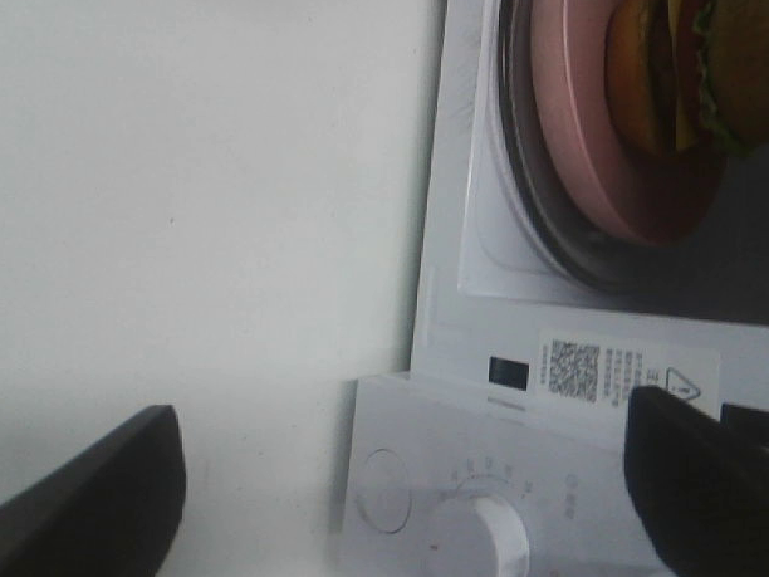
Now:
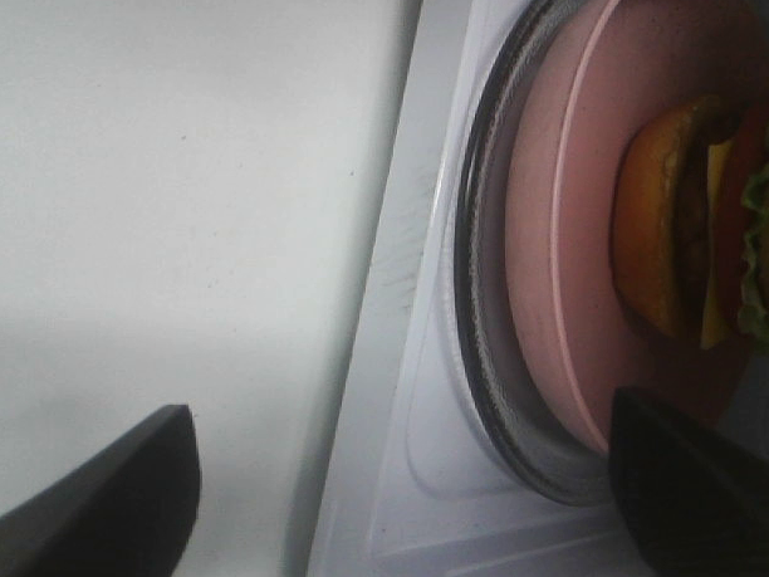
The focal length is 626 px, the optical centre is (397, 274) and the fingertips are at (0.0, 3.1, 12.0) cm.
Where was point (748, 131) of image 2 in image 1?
out of view
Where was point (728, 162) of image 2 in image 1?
[682, 6]
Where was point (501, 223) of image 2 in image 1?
[529, 58]
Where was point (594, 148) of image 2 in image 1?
[589, 13]
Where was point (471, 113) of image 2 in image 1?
out of view
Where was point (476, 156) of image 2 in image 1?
[507, 14]
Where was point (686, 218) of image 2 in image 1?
[657, 56]
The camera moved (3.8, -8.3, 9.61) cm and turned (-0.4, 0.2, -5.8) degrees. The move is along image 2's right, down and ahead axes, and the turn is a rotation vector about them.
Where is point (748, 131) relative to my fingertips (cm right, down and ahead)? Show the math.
Match in image 1: out of view, so can't triangulate
Estimated depth: about 23.2 cm
Right of the camera: about 12.8 cm
Down from the camera: about -5.2 cm
From the fingertips = (right, down, depth) - fingertips = (12.8, -5.2, 23.2) - (0.0, 3.1, 12.0) = (12.8, -8.3, 11.2) cm
If I closed now, would that point be between the fingertips? no
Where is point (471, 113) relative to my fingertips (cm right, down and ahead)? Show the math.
Match in image 1: out of view, so can't triangulate
Estimated depth: about 21.8 cm
Right of the camera = (x - centre x) * depth / focal length = (471 - 397) * 21.8 / 626 = 2.6 cm
Down from the camera = (y - centre y) * depth / focal length = (113 - 274) * 21.8 / 626 = -5.6 cm
From the fingertips = (right, down, depth) - fingertips = (2.6, -5.6, 21.8) - (0.0, 3.1, 12.0) = (2.6, -8.7, 9.8) cm
If I closed now, would that point be between the fingertips? no
